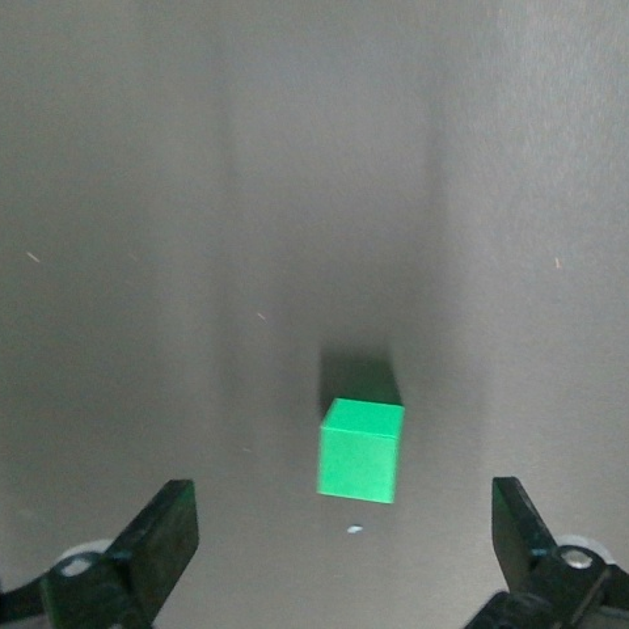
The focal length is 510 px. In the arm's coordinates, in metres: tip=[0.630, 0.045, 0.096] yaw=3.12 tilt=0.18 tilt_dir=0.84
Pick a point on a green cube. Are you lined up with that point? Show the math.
Green cube: pixel (361, 431)
Spot straight below the gripper: (372, 422)
Offset right in the picture ≈ -0.004 m
Offset up in the picture ≈ -0.002 m
Picture right, in the arm's axes = (cos(yaw), sin(yaw)) = (cos(3.12), sin(3.12)) = (-1.000, 0.022)
Picture up, in the arm's axes = (-sin(yaw), cos(yaw)) = (-0.022, -1.000)
Move = offset right × picture right + offset up × picture up = -0.004 × (-1.000, 0.022) + (-0.002) × (-0.022, -1.000) = (0.004, 0.002) m
Target = tip + move = (0.630, 0.045) + (0.004, 0.002) = (0.634, 0.047) m
Length of the move = √(0.004² + 0.002²) = 0.004 m
Lined up (within 0.02 m)? 0.004 < 0.02, so yes
